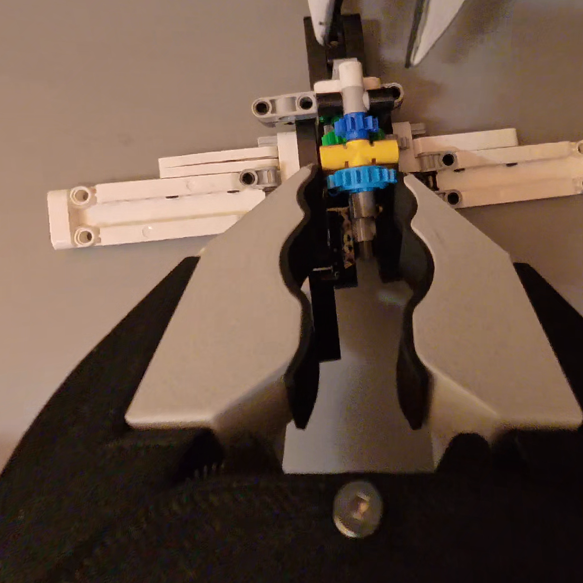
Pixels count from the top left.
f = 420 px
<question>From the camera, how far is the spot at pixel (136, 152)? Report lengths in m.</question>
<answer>The spot at pixel (136, 152) sits about 0.188 m away.</answer>
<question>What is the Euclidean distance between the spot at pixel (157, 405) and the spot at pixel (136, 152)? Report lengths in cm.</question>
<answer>Around 14.4 cm, point to point.</answer>
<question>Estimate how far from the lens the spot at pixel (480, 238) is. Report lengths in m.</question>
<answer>That's 0.095 m.</answer>
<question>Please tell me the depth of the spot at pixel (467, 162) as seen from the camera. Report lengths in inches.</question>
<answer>Close to 6.6 in.</answer>
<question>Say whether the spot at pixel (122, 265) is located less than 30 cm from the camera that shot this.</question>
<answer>yes</answer>
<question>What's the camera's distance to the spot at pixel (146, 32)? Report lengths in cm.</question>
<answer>It's about 18.7 cm away.</answer>
